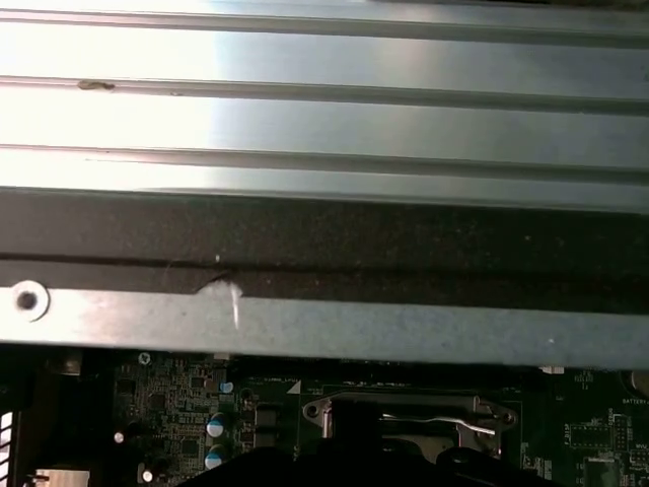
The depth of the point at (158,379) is 19 cm.
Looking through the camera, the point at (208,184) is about 23 cm away.
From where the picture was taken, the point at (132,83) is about 23 cm away.
